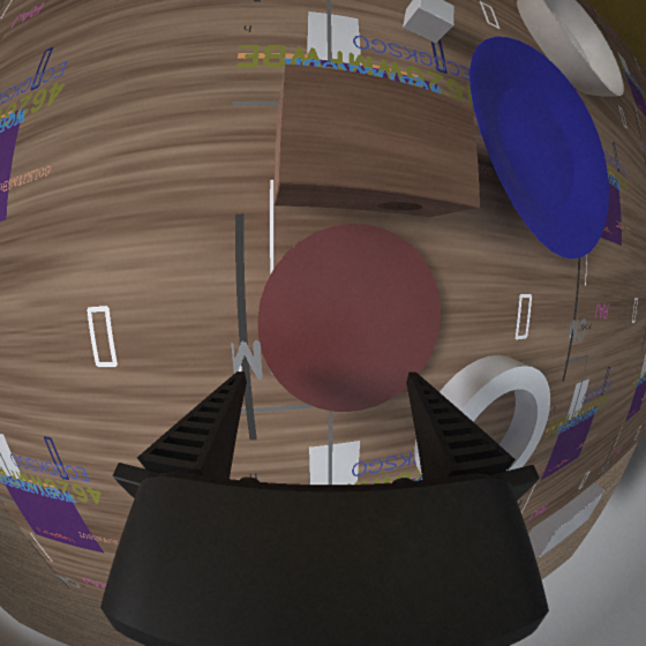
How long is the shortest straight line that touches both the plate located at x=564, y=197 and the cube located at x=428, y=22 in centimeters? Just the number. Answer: 1.9
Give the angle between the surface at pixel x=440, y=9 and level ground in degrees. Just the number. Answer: 1
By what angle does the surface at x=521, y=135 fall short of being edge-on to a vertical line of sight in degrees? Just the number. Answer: 90
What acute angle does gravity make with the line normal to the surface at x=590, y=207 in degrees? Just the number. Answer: 29
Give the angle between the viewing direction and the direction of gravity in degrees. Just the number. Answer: 17
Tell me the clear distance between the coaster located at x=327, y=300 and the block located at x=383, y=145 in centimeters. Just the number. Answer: 0.8
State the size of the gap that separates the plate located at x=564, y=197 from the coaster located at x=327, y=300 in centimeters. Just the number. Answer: 6.2
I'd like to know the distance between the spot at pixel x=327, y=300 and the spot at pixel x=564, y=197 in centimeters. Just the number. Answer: 20.0
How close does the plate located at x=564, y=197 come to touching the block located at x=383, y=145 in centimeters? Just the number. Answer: 2.0
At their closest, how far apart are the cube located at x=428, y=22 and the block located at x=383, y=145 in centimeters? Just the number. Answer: 7.7
